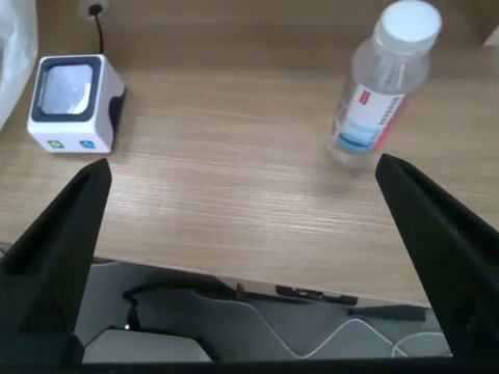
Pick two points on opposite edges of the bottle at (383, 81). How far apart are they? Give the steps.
Physical size ≈ 4.9 cm
Edge pixels: (352, 62), (406, 96)
Size in the image = √((406 - 352)² + (96 - 62)²) = 64 px
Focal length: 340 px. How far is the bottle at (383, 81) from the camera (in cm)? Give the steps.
Distance = focal length × physical size / size in the image = 340 × 4.9 / 64 = 26.0 cm
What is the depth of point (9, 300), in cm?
6.7
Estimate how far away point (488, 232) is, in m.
0.080
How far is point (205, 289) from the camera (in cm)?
107.1
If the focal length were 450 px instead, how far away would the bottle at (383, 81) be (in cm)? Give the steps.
Distance = focal length × physical size / size in the image = 450 × 4.9 / 64 = 34.5 cm
